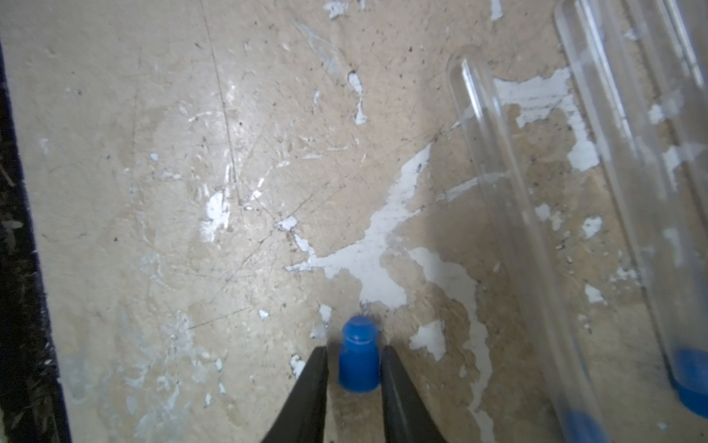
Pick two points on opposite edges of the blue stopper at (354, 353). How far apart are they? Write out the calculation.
True size ~ 1.5 cm
Edges: (339, 353), (379, 354)
Size in pixels = sqrt((379 - 339)**2 + (354 - 353)**2) = 40 px
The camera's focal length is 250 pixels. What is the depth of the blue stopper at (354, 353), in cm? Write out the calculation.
Depth = focal length * true size / size in pixels = 250 * 1.5 / 40 = 9.4 cm
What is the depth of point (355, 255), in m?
0.100
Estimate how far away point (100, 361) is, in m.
0.102
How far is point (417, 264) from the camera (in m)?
0.101
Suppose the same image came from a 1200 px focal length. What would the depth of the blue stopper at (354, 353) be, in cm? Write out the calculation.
Depth = focal length * true size / size in pixels = 1200 * 1.5 / 40 = 45.0 cm
